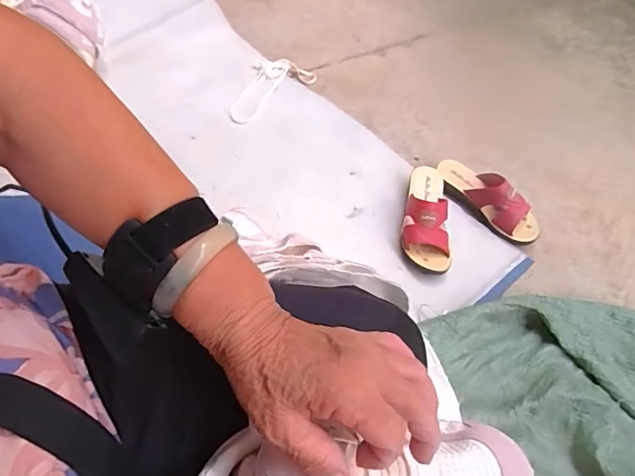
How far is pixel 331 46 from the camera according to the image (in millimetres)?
1207

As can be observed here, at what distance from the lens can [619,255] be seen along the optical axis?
35.39 inches

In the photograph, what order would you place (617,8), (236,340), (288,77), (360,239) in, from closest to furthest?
(236,340)
(360,239)
(288,77)
(617,8)

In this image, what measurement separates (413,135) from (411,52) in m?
0.281

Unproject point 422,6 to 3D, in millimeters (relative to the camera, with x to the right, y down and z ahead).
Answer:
(311, -683, 1389)

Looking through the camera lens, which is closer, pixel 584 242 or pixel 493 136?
pixel 584 242

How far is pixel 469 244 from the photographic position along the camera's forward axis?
0.883m

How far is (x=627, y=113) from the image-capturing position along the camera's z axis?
1.152 metres

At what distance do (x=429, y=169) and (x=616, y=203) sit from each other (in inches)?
15.56

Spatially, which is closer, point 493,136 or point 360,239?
point 360,239

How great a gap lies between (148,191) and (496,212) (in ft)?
2.478

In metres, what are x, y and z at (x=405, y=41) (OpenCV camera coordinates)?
(0.229, -0.511, 1.225)

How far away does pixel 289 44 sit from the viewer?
3.991ft

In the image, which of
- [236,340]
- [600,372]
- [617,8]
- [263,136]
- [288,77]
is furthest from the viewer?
[617,8]

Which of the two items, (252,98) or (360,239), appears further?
(252,98)

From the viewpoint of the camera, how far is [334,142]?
100.6 centimetres

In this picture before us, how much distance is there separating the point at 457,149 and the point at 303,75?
1.358ft

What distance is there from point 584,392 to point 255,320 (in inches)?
24.83

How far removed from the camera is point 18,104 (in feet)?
0.781

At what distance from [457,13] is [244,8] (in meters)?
0.628

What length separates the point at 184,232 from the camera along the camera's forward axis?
10.40 inches

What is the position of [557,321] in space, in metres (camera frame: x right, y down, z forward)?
(0.387, 0.135, 0.758)

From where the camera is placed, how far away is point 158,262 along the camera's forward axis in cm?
25.8
